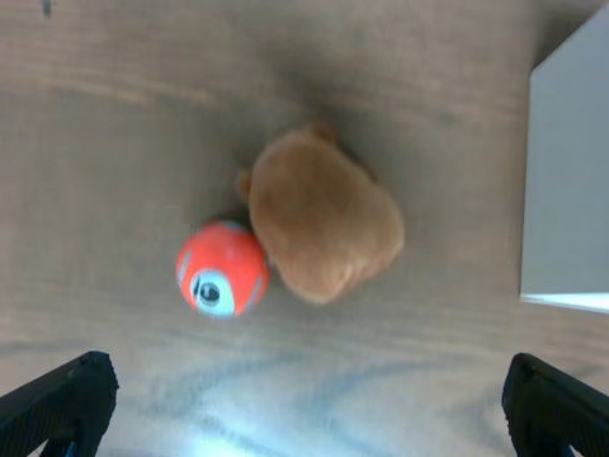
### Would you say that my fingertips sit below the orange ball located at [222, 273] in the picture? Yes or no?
Yes.

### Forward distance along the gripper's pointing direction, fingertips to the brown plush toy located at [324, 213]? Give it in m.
0.131 m.

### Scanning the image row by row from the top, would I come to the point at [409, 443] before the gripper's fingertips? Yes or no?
No.

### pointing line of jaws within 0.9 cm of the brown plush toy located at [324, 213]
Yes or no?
No.

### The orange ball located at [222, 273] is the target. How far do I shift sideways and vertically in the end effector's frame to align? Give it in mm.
47 mm to the left, then 57 mm down.

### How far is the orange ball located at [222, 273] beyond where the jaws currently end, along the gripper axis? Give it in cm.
13.3 cm.

